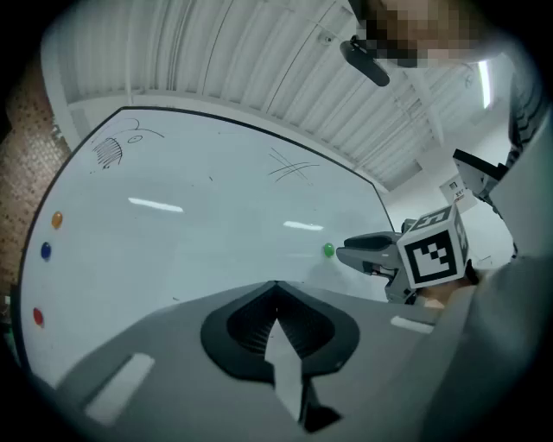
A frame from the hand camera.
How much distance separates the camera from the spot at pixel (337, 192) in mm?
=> 392 mm
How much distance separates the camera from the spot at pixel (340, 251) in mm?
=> 223 mm
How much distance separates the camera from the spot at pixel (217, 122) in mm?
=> 300 mm
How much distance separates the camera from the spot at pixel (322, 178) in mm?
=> 390 mm
